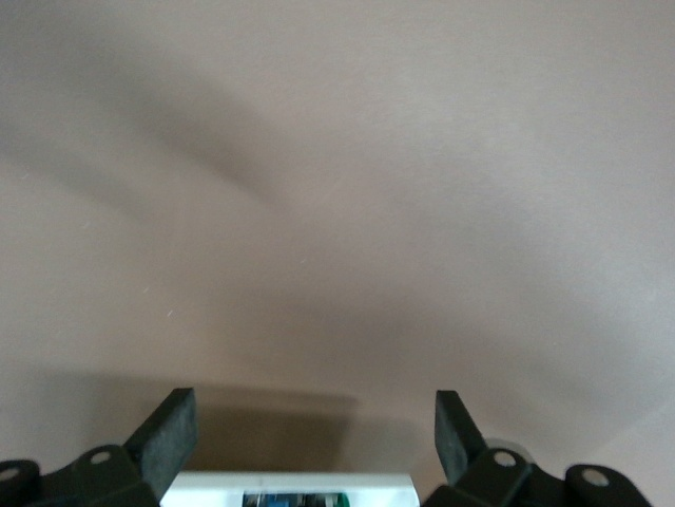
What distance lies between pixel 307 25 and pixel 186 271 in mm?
181

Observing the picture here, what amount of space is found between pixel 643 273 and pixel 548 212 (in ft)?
0.416

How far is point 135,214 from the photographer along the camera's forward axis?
268mm

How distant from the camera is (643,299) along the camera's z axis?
37.5 cm

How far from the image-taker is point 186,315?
12.34 inches

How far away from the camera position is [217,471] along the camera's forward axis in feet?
1.371

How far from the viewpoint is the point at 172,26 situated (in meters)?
0.218

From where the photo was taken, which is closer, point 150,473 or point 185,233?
point 150,473

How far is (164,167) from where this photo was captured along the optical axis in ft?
0.836

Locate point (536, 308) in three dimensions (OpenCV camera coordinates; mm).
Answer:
(174, 45, 361)

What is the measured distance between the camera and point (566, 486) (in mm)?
98

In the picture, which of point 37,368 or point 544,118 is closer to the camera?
point 544,118

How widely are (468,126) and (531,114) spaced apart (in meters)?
0.043

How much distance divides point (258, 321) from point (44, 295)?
15.2cm

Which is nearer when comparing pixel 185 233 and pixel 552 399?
pixel 185 233

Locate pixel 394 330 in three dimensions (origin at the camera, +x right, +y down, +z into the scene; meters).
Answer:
(0.046, 0.062, 0.351)

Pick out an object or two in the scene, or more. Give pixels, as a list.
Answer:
- button (300,500)

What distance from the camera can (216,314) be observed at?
1.040 feet
